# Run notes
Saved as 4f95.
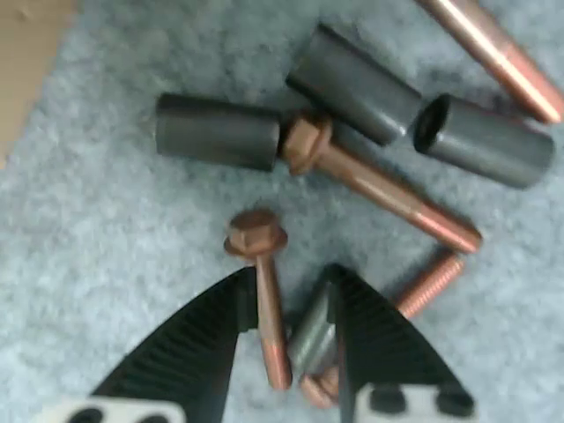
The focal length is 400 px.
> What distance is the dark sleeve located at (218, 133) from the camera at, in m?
0.110
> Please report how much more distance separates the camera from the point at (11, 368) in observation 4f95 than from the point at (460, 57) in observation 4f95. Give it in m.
0.043
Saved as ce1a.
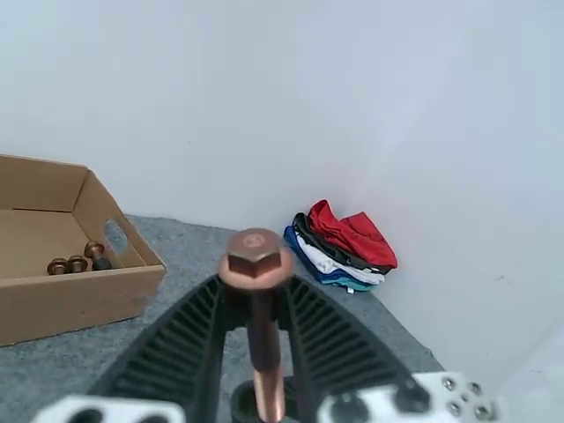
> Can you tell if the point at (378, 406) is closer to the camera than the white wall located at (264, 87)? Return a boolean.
true
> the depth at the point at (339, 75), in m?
0.668
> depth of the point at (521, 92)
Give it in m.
0.662
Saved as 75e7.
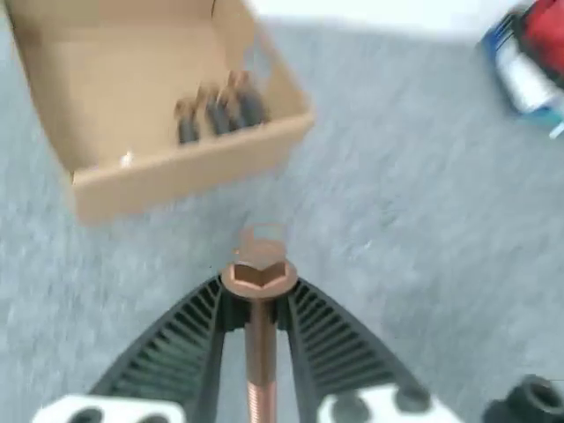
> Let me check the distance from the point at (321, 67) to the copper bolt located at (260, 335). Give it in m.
0.378
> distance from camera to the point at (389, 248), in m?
0.375
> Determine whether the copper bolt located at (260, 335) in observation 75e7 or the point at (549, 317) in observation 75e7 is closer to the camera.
copper bolt located at (260, 335) in observation 75e7
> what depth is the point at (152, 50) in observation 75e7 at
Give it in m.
0.370
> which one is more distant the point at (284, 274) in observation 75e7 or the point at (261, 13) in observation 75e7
point at (261, 13) in observation 75e7
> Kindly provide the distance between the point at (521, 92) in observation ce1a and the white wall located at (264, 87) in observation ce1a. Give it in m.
0.428
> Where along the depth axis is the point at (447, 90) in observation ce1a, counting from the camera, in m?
0.754
